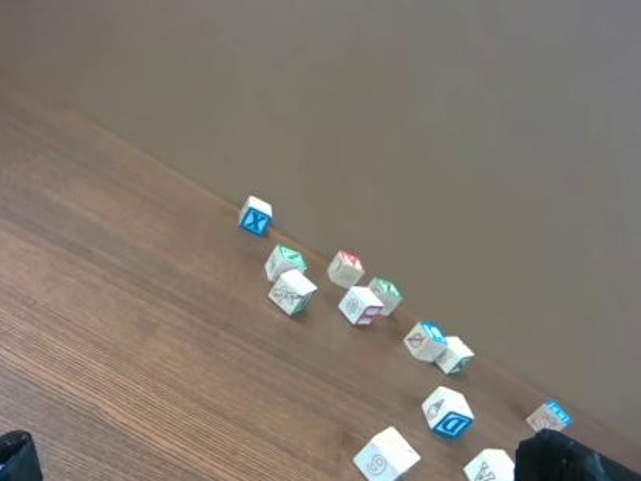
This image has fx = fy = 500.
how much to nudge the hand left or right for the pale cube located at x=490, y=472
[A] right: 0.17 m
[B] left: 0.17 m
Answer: [A]
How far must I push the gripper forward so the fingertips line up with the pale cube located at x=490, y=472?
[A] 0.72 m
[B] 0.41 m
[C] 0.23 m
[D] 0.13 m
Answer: [C]
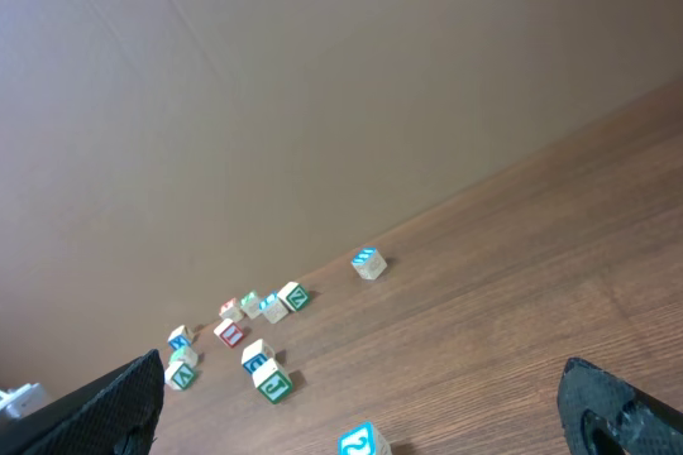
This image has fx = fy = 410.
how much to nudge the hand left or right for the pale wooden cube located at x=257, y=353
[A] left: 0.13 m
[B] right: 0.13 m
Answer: [A]
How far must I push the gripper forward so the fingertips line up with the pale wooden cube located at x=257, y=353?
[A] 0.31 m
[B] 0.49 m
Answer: [A]
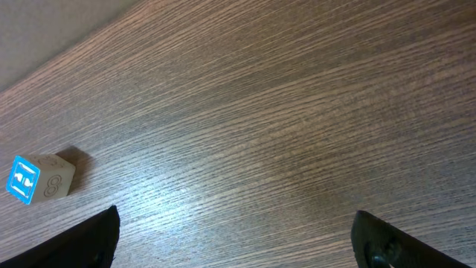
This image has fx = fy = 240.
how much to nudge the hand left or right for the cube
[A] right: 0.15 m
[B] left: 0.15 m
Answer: [B]
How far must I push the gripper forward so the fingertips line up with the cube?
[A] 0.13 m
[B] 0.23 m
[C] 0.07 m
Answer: [C]
